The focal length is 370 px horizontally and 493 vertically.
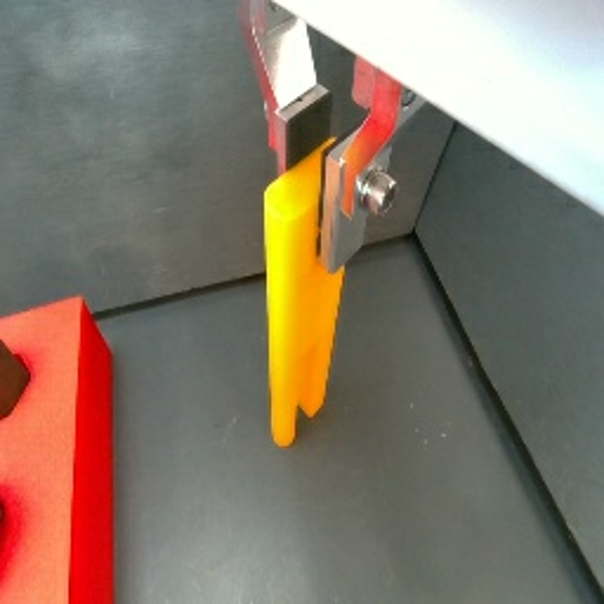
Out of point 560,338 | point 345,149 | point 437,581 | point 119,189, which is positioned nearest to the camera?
point 345,149

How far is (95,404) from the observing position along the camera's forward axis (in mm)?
226

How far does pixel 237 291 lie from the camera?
303 mm

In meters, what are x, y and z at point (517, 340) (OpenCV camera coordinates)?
(0.147, 0.018, 0.242)

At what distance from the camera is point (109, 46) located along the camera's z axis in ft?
0.865

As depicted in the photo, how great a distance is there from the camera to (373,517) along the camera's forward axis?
8.58 inches

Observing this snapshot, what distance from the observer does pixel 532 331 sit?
237 millimetres

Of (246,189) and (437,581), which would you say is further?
(246,189)

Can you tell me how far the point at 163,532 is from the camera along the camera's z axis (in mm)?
215

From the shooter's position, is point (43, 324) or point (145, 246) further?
point (145, 246)

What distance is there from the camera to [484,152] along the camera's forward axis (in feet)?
0.952

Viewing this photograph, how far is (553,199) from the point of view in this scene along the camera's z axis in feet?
0.809

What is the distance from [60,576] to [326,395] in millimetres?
163

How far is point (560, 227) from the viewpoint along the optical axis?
240mm

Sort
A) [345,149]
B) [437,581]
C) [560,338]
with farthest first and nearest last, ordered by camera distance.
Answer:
[560,338]
[437,581]
[345,149]

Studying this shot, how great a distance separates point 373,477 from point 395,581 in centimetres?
4.4

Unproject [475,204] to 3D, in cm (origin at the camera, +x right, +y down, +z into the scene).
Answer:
(14.0, -5.9, 28.6)

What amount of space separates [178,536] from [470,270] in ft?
0.793

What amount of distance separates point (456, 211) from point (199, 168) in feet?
0.673

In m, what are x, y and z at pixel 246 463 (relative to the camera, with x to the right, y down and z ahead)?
(-0.031, 0.076, 0.235)

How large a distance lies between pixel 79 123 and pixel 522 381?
333mm

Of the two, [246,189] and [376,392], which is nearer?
[376,392]

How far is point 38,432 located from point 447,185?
12.31 inches
